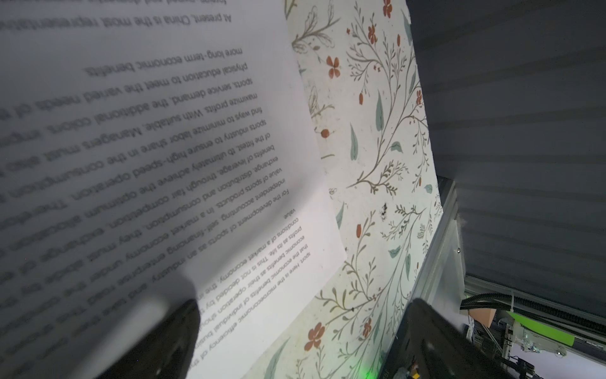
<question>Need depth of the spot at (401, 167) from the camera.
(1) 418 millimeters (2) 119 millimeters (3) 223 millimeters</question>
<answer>3</answer>
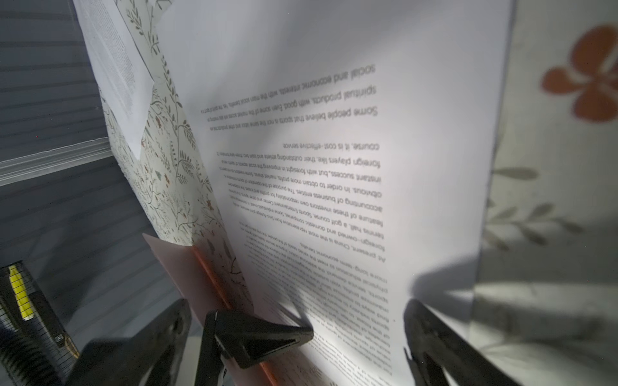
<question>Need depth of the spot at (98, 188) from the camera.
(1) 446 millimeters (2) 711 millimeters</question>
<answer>2</answer>
